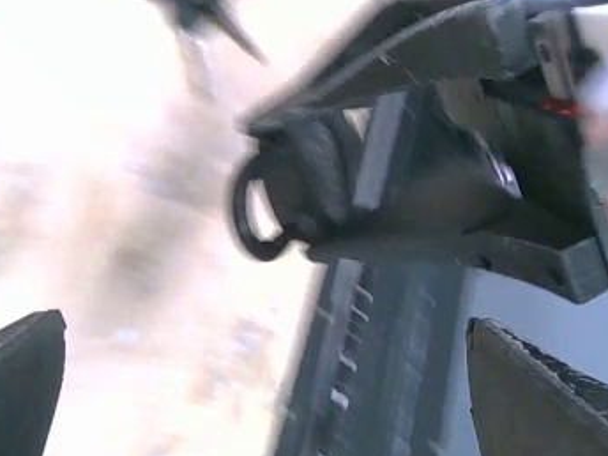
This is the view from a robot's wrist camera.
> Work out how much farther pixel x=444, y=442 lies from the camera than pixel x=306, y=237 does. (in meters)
0.201 meters.
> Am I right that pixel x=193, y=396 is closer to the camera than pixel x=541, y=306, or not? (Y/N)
Y.
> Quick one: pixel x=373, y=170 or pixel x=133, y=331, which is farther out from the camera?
Pixel x=373, y=170.
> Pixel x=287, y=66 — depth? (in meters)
0.437 meters.
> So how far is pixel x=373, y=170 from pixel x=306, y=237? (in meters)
0.217 meters.
